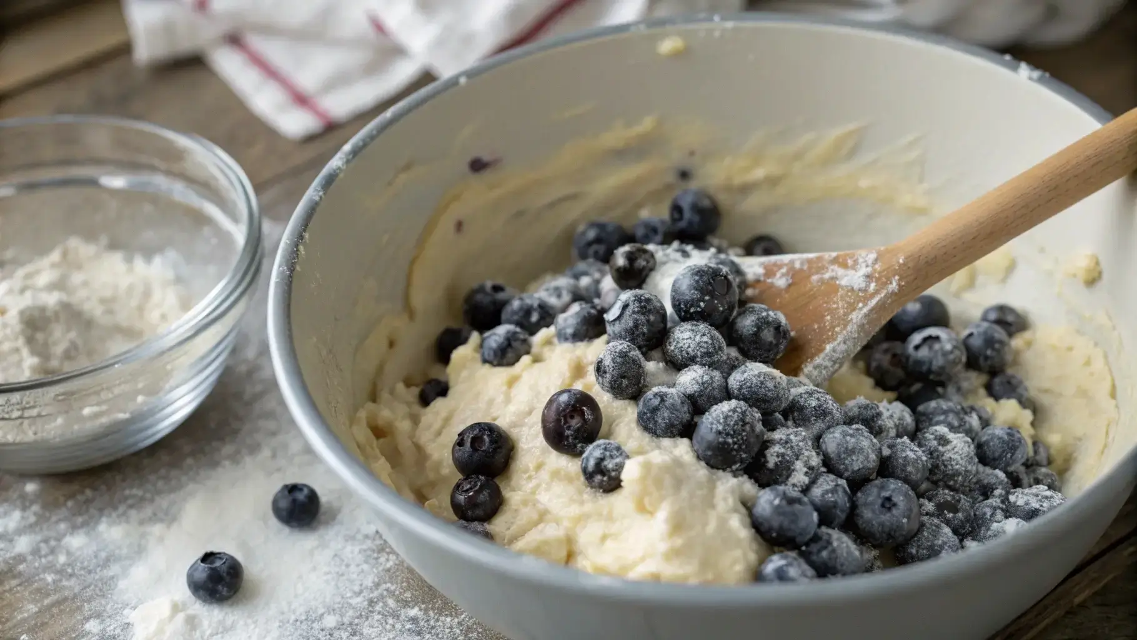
Distance of the dark blueberry at <786, 459> from the lens? Give it in cm. ~34 centimeters.
Which is closer to where the photo was taken from, the bowl rim at <581, 579> or the blueberry at <728, 435>? The bowl rim.
4 centimeters wide hole, the blueberry at <728, 435> pass or not Yes.
what length is the bowl rim at <581, 579>
Give it in cm. ~18 centimeters.
